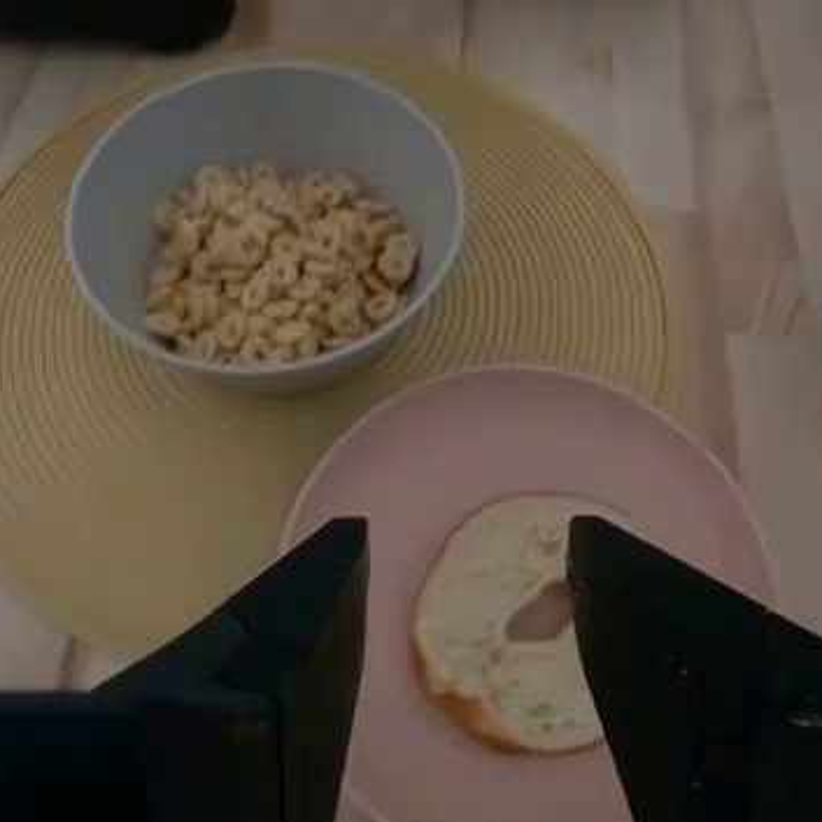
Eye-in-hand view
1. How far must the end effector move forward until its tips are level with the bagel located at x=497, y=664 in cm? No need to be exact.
Approx. 13 centimeters
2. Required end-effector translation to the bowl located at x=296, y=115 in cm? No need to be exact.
7 centimeters to the left, 7 centimeters up and 30 centimeters forward
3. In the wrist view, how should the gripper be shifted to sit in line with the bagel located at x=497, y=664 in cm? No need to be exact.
2 centimeters to the right and 12 centimeters down
